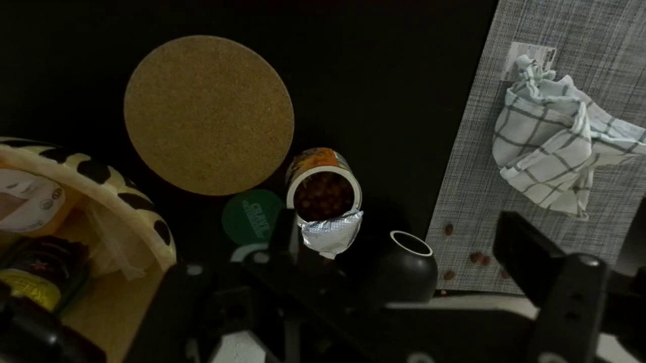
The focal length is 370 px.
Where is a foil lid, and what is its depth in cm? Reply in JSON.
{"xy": [328, 235], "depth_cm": 41.8}
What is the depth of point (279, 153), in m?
0.436
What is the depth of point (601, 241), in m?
0.573
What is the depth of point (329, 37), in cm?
39.7
